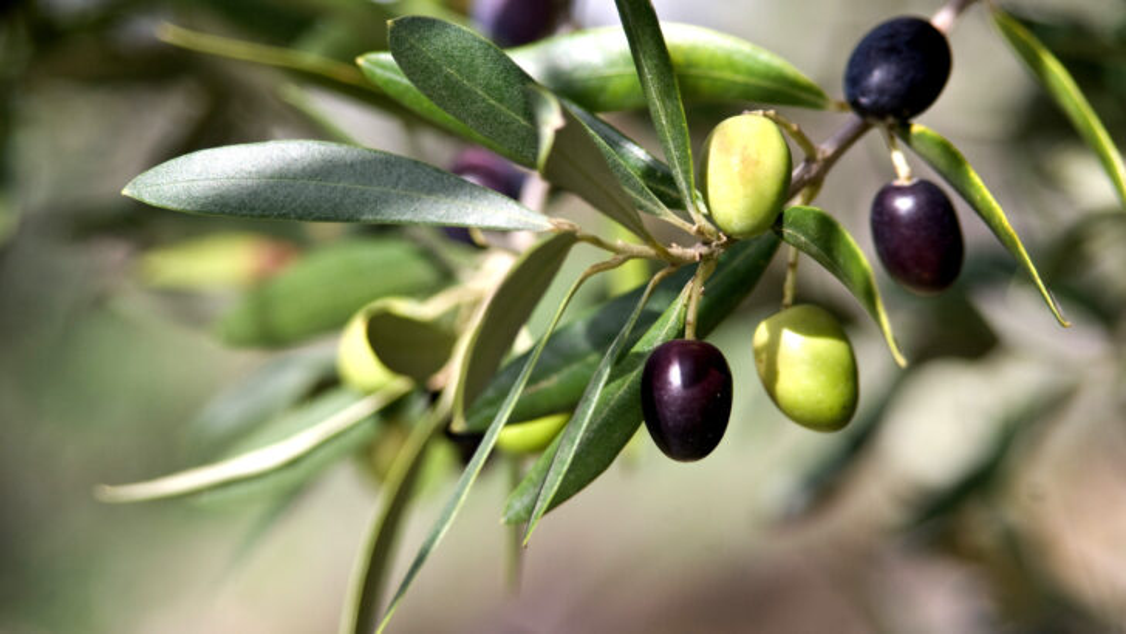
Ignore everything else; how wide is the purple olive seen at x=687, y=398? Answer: 0.013 m
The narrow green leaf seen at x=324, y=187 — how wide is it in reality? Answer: 0.012 m
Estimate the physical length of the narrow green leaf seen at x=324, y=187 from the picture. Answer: 0.066 m
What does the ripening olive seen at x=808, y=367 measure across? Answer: 0.015 m
